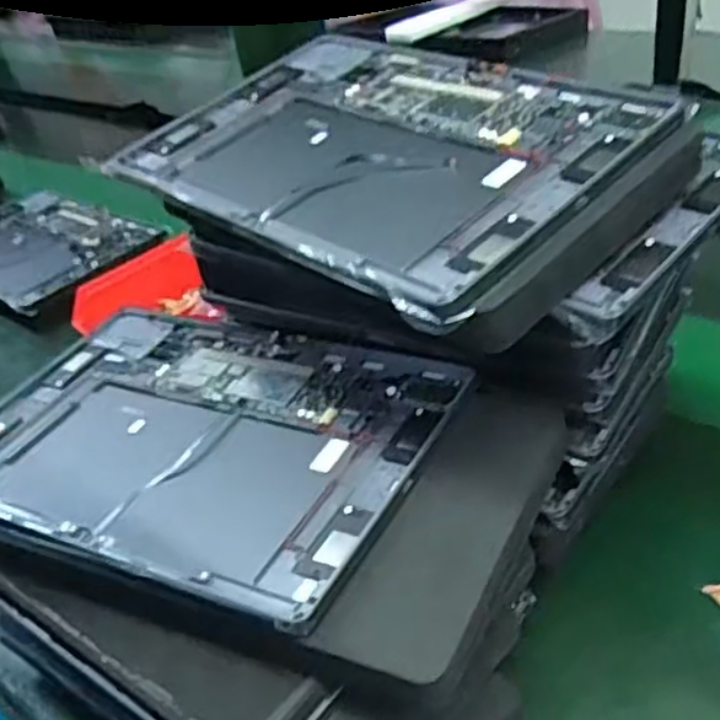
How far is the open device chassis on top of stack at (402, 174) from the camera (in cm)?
38.2
